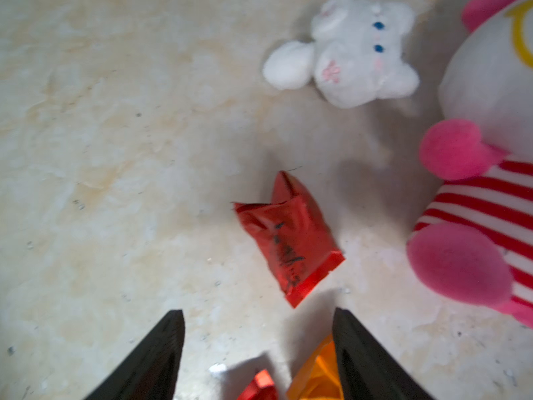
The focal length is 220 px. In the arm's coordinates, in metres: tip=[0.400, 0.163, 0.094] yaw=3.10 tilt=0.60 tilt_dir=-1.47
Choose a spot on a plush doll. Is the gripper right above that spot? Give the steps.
Plush doll: at (492, 207)
Going straight down, the gripper lands at: (255, 280)
Gap right in the picture ≈ 0.133 m
Gap up in the picture ≈ 0.051 m
Picture right, in the arm's axes = (cos(yaw), sin(yaw)) = (cos(3.10), sin(3.10)) = (-0.999, 0.042)
Picture up, in the arm's axes = (-sin(yaw), cos(yaw)) = (-0.042, -0.999)
Move = gap right · picture right + gap up · picture up = 0.133 · (-0.999, 0.042) + 0.051 · (-0.042, -0.999) = (-0.135, -0.045) m
Goal = tip + move = (0.400, 0.163) + (-0.135, -0.045) = (0.265, 0.118) m
Length of the move = √((-0.135)² + (-0.045)²) = 0.142 m
Lined up (within 0.02 m)? 0.142 ≥ 0.02, so no
